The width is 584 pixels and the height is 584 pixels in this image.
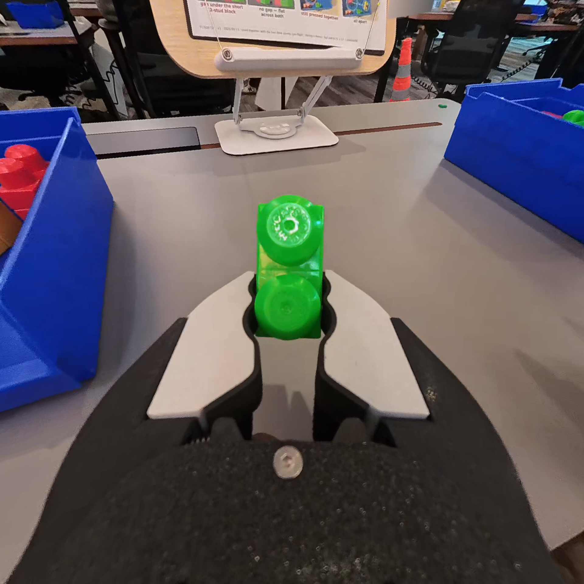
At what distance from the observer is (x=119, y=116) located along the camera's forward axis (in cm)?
201.5

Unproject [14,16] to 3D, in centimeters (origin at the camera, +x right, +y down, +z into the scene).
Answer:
(-172.7, -171.4, 152.5)

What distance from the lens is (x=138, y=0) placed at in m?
1.02

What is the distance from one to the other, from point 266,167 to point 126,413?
0.42m

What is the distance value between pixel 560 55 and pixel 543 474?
415.8 cm

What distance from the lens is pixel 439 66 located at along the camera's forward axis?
212.4 cm

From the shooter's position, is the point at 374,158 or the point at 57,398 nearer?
the point at 57,398

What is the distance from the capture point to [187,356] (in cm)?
7.7

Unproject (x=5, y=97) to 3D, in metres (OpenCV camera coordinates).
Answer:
(-2.867, -1.942, 2.451)

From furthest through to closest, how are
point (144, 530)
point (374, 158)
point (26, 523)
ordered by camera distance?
point (374, 158)
point (26, 523)
point (144, 530)

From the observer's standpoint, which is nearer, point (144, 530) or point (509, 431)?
point (144, 530)

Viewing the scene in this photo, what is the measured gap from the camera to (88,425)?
5.9cm

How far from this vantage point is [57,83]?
5.775ft

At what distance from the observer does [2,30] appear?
1.48 m

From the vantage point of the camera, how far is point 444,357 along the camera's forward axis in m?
0.21

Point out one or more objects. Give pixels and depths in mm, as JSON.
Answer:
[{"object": "green two-stud block", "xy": [289, 268], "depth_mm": 108}]

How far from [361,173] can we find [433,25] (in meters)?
2.77

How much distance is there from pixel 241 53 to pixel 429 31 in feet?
9.28
